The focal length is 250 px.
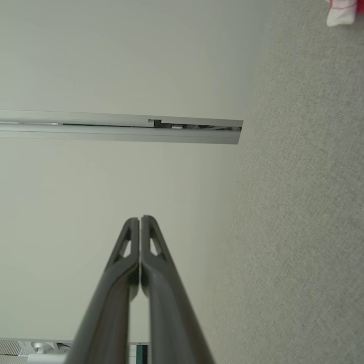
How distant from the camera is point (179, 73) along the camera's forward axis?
64.2 cm

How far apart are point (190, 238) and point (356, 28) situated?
2.294ft

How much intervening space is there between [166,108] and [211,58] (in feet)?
0.50

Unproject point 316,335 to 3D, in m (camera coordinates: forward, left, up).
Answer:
(0.194, -0.100, -0.115)

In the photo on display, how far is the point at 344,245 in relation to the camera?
0.18m

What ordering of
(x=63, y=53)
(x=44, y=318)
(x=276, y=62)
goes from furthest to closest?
(x=44, y=318)
(x=63, y=53)
(x=276, y=62)

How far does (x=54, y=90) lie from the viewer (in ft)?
1.99

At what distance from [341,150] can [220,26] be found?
53.7 centimetres

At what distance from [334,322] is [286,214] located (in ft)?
0.31

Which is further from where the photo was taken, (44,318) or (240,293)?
(44,318)

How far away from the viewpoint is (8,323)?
0.86 meters

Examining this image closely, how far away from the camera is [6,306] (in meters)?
0.83

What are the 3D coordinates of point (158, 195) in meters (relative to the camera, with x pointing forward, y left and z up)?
(0.756, 0.071, -0.040)

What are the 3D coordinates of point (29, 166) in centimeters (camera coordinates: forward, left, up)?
(66.0, 43.4, 4.7)

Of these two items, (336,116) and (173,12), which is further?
(173,12)

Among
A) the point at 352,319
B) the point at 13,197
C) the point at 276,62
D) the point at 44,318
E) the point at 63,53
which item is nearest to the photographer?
the point at 352,319

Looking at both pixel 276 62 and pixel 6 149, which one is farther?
pixel 6 149

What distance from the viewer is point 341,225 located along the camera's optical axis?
187 mm

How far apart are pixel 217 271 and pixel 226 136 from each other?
1.325 feet

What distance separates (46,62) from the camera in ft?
1.90

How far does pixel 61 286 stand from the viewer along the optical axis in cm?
82.9

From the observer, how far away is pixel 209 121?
702mm

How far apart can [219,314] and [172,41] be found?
0.59 meters
